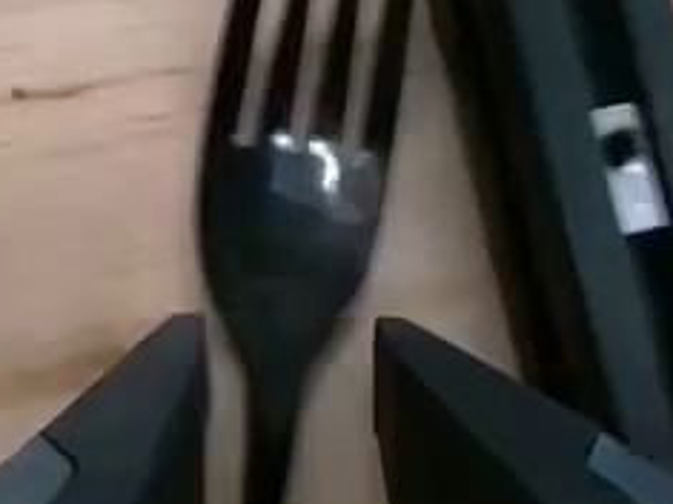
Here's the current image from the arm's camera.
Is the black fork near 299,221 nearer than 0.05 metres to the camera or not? no
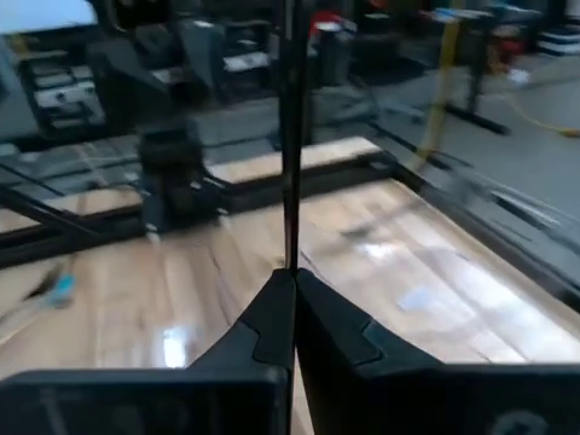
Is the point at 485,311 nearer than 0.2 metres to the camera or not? no
